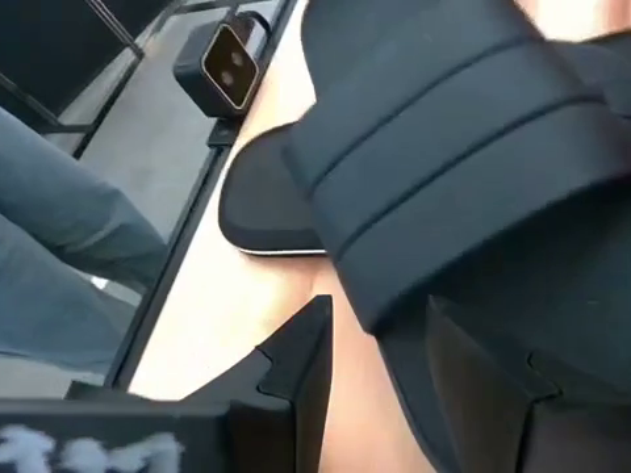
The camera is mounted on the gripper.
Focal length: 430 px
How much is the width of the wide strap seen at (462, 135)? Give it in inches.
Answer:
3.1 in
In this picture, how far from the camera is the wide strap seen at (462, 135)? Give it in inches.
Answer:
4.2 in
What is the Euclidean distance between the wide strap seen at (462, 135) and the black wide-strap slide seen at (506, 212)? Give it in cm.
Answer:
2.2 cm
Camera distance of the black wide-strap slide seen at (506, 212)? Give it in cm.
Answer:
10.0 cm
